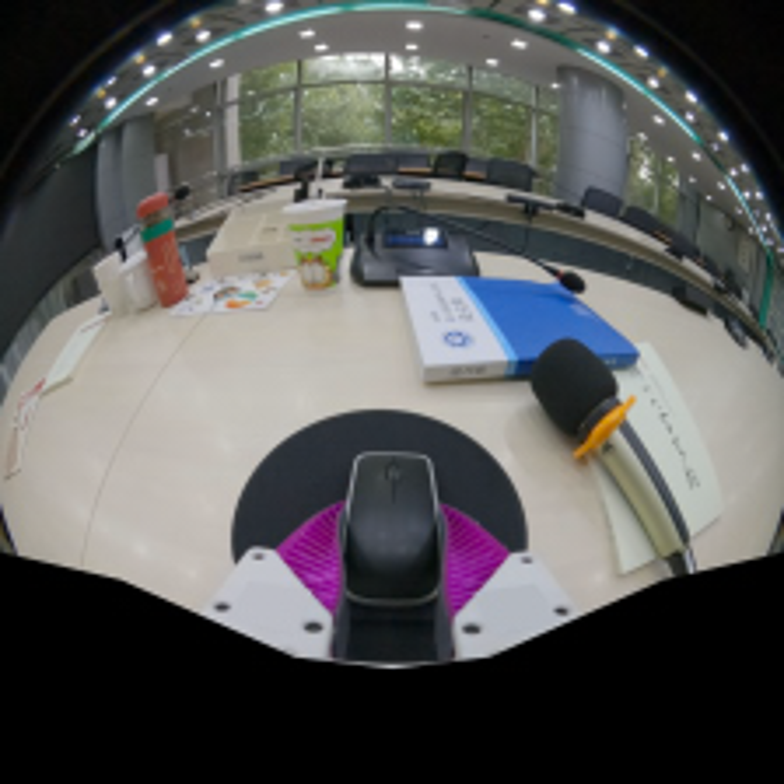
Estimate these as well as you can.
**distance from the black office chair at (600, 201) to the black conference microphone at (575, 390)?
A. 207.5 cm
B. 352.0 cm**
B.

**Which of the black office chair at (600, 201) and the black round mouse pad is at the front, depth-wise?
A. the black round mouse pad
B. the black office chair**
A.

